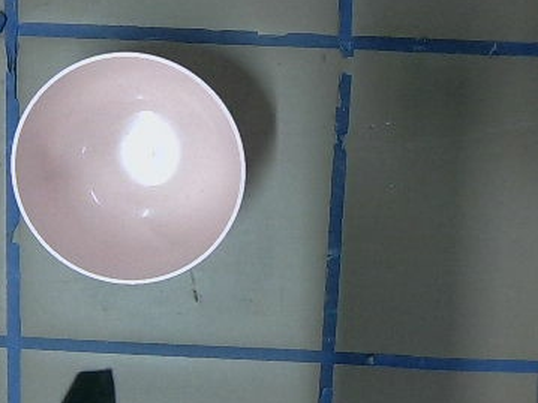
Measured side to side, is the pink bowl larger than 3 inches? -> yes
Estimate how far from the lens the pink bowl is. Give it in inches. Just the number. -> 20.0
